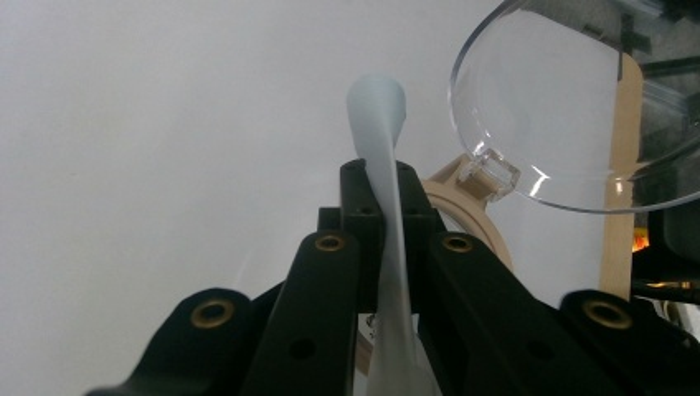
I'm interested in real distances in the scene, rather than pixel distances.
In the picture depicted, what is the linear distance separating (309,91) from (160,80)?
0.097m

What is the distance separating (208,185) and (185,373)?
187 mm

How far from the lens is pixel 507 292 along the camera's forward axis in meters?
0.064

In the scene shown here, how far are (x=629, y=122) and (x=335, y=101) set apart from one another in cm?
26.3

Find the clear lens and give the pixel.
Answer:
(545, 99)

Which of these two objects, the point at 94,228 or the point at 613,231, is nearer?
the point at 94,228

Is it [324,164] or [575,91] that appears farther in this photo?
[575,91]

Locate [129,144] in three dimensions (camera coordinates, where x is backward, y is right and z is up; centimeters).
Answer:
(-21.9, -13.6, 3.3)

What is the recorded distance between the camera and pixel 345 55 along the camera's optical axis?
26.7 cm

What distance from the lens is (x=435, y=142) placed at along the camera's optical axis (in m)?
0.262

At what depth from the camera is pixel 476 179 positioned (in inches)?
5.70

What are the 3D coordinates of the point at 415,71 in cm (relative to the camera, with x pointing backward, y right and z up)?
(-27.5, 5.0, 9.7)

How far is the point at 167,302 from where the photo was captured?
200 mm

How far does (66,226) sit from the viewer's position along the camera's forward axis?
0.201 metres

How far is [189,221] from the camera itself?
0.214 metres

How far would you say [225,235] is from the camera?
21.6 centimetres

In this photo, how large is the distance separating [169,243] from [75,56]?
0.138 metres

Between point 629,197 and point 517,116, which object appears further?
point 517,116
